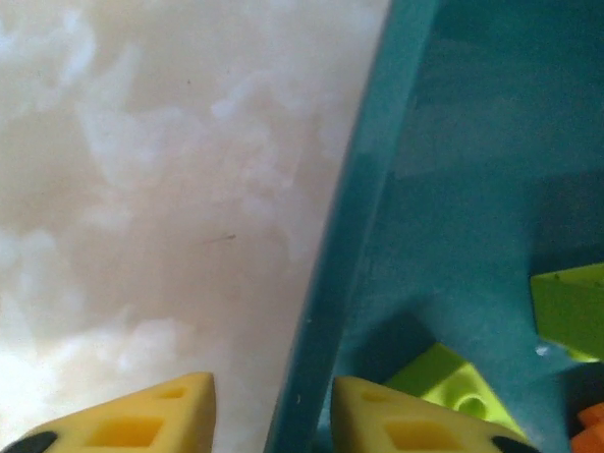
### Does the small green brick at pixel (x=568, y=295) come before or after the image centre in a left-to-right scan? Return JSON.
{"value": "after"}

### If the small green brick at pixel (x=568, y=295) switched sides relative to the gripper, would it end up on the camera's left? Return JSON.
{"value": "yes"}

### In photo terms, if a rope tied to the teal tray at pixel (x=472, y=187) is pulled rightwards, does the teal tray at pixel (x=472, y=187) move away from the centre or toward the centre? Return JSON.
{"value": "away from the centre"}

